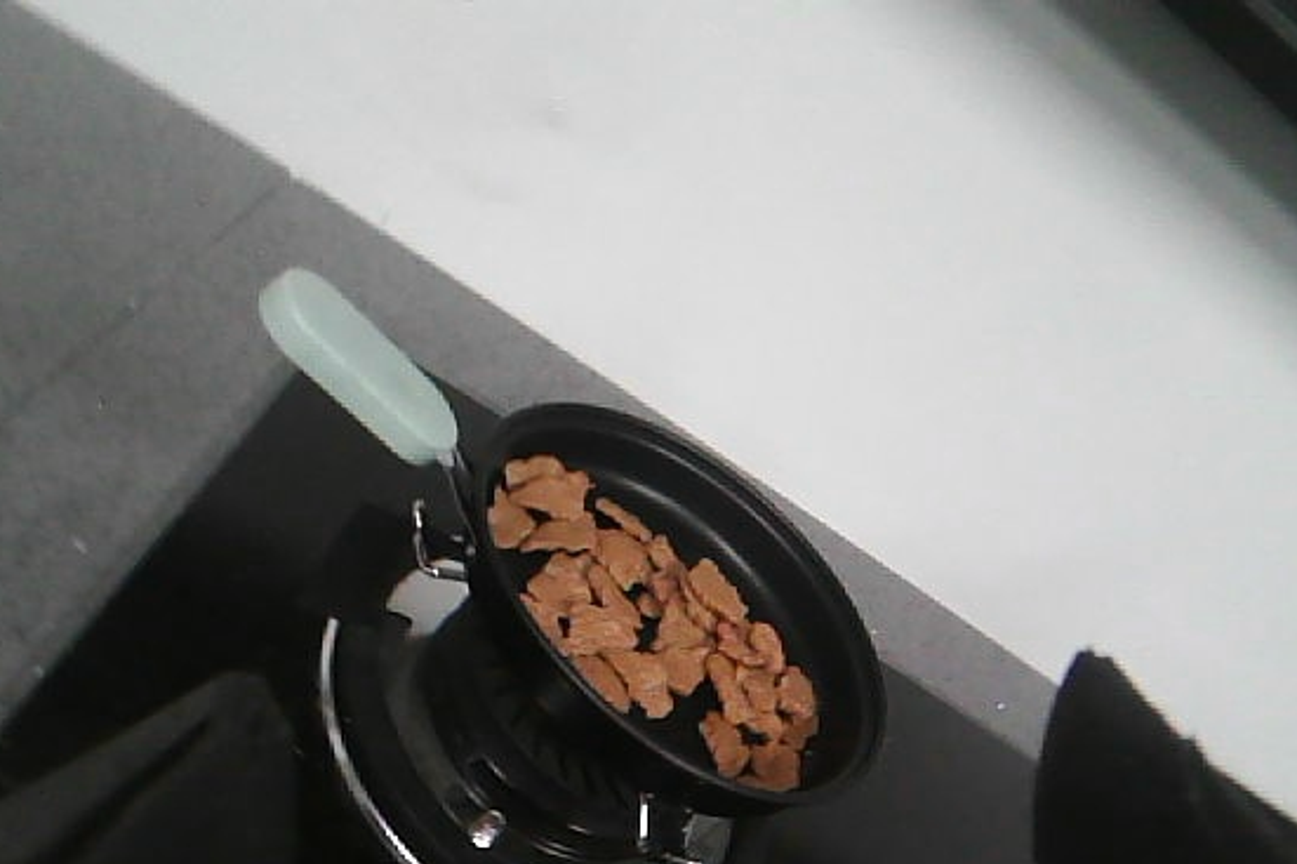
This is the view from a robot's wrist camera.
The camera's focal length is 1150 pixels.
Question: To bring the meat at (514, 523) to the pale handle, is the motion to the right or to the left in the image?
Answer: Left.

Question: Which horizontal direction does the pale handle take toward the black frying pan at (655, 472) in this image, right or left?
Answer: Right.

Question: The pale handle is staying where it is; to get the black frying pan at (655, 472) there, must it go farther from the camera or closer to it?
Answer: Closer.

